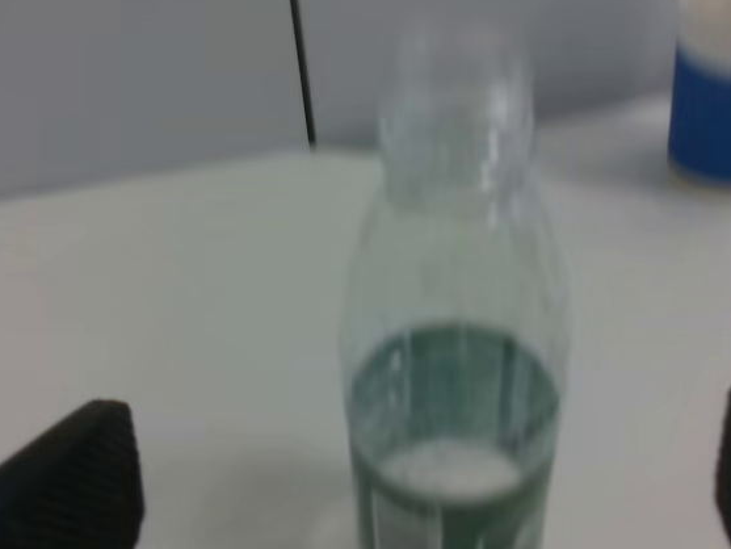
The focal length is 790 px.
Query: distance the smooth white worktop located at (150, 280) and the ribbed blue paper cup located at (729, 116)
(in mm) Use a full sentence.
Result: A straight line from the smooth white worktop located at (150, 280) to the ribbed blue paper cup located at (729, 116) would be 284mm long.
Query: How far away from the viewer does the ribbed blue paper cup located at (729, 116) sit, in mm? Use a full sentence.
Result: From the viewpoint of this photo, the ribbed blue paper cup located at (729, 116) is 384mm away.
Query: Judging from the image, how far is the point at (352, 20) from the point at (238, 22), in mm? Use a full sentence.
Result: The direct distance between the point at (352, 20) and the point at (238, 22) works out to 61mm.
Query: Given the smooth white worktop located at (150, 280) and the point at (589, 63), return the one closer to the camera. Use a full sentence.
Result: Weighing the smooth white worktop located at (150, 280) against the point at (589, 63) for camera distance, the nearer is the smooth white worktop located at (150, 280).
